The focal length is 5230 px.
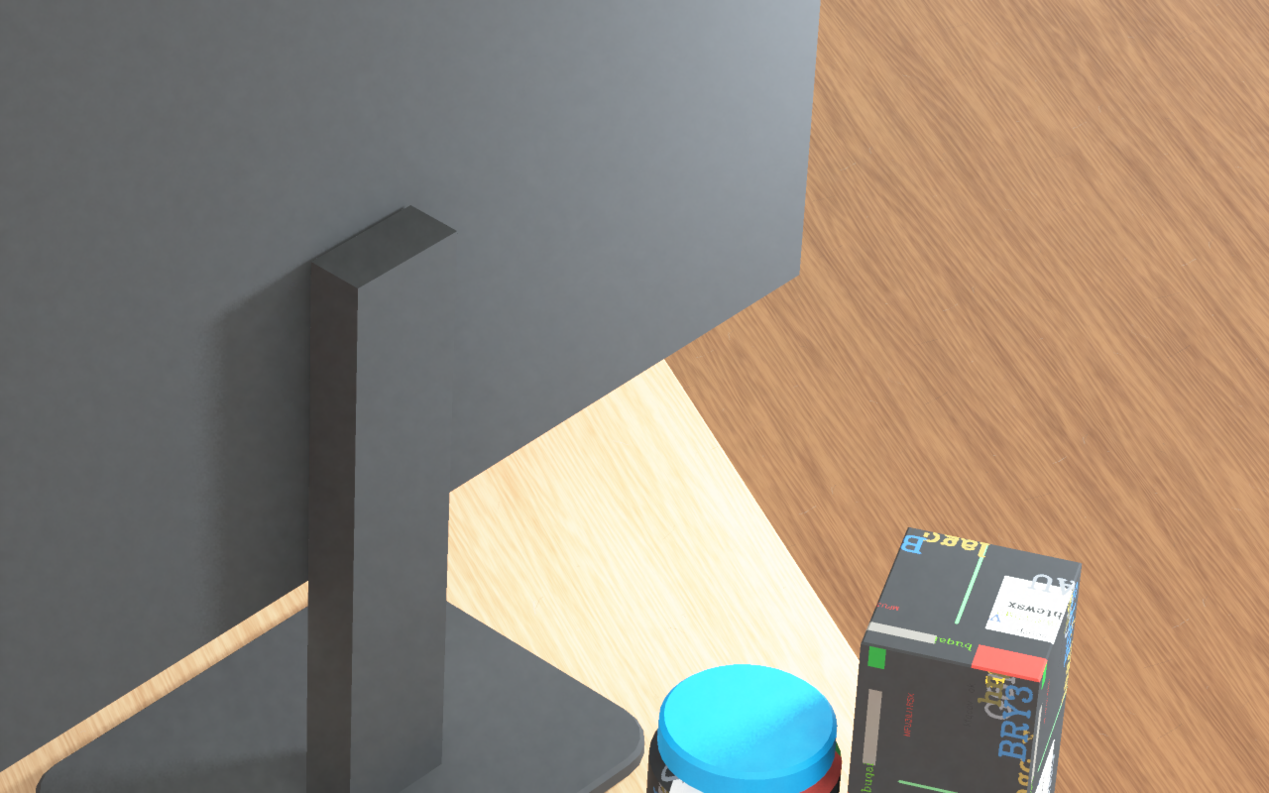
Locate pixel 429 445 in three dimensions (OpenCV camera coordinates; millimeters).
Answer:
(-81, 19, 2074)

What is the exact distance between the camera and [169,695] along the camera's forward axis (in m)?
2.21

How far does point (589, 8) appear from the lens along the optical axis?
6.809ft

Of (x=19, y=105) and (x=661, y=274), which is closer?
(x=19, y=105)

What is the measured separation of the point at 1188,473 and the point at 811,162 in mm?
474

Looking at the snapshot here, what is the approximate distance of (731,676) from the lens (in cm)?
203.5

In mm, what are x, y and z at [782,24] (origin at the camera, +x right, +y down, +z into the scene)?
(62, -156, 2189)

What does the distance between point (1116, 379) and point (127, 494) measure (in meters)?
2.02

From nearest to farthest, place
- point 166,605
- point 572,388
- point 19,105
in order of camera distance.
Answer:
1. point 19,105
2. point 166,605
3. point 572,388

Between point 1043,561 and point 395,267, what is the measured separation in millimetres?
272

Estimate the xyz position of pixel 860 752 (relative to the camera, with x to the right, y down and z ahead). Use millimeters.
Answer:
(86, 135, 1987)

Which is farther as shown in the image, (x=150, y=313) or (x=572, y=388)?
(x=572, y=388)

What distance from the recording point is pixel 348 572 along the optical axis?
207.4 centimetres

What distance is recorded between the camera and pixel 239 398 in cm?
200.9

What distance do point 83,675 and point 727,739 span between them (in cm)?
24.8

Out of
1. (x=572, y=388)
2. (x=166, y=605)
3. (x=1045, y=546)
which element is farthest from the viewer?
(x=1045, y=546)

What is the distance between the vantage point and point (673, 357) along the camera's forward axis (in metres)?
3.92

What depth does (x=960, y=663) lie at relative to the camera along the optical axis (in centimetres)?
194.9

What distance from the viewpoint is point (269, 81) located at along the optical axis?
193.7cm

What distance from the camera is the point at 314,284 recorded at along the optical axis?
200.8 cm

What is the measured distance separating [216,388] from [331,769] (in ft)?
0.71

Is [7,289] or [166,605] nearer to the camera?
[7,289]

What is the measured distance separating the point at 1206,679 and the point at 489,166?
1662 mm
